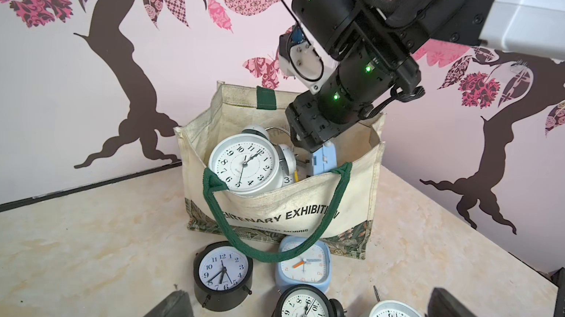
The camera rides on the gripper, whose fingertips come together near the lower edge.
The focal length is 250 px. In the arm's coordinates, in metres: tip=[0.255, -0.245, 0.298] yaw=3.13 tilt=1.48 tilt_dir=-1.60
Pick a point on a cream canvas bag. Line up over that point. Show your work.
Cream canvas bag: pixel (292, 207)
Going straight down, the gripper lands: below the picture
Offset right in the picture ≈ 0.006 m
Offset up in the picture ≈ 0.195 m
Picture right, in the arm's axes = (cos(yaw), sin(yaw)) = (cos(3.13), sin(3.13)) = (-1.000, 0.012)
Picture up, in the arm's axes = (-sin(yaw), cos(yaw)) = (-0.012, -1.000)
Move = offset right × picture right + offset up × picture up = 0.006 × (-1.000, 0.012) + 0.195 × (-0.012, -1.000) = (-0.008, -0.195) m
Goal = tip + move = (0.255, -0.245) + (-0.008, -0.195) = (0.247, -0.440) m
Length of the move = √((-0.008)² + (-0.195)²) = 0.195 m
Lined up to begin with (within 0.02 m)? 0.195 ≥ 0.02, so no
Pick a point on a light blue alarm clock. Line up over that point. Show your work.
Light blue alarm clock: pixel (326, 159)
Going straight down, the gripper lands: below the picture
Offset right in the picture ≈ 0.040 m
Offset up in the picture ≈ 0.228 m
Picture right, in the arm's axes = (cos(yaw), sin(yaw)) = (cos(3.13), sin(3.13)) = (-1.000, 0.012)
Picture up, in the arm's axes = (-sin(yaw), cos(yaw)) = (-0.012, -1.000)
Move = offset right × picture right + offset up × picture up = 0.040 × (-1.000, 0.012) + 0.228 × (-0.012, -1.000) = (-0.043, -0.228) m
Goal = tip + move = (0.255, -0.245) + (-0.043, -0.228) = (0.212, -0.473) m
Length of the move = √((-0.043)² + (-0.228)²) = 0.232 m
Lined up to begin with (within 0.02 m)? 0.232 ≥ 0.02, so no
